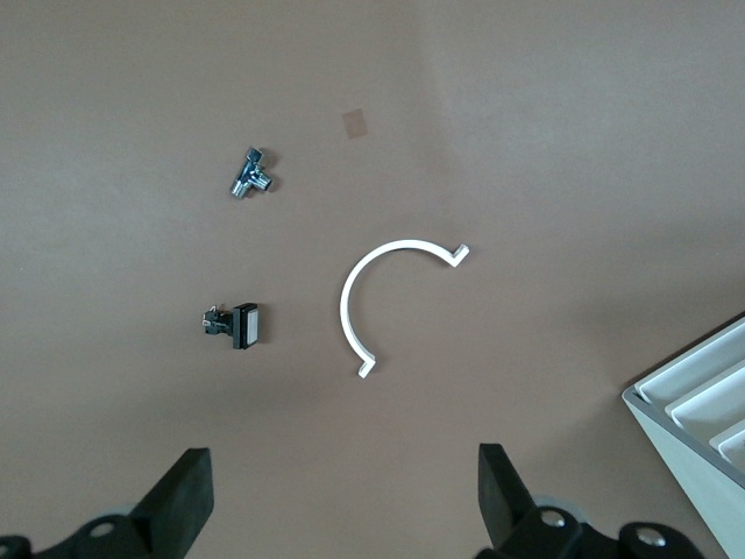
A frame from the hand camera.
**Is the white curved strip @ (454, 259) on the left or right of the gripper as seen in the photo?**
right

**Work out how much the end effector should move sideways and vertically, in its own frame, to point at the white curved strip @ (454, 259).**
3.9 in to the right, 2.4 in up

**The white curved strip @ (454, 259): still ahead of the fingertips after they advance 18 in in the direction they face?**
nope

